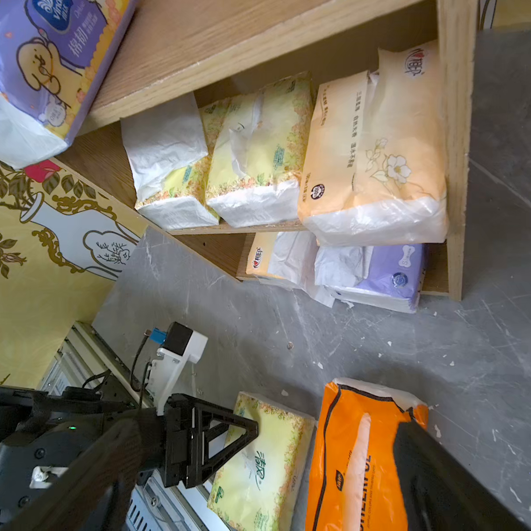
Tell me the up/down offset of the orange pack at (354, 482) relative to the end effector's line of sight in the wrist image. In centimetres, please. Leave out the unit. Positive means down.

18.5

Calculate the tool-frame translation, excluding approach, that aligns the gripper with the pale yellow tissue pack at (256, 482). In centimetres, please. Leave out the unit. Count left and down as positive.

(0.7, 25.1)

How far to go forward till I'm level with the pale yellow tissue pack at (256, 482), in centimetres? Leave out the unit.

13.0

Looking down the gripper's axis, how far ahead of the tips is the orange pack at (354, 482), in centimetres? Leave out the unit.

9.3

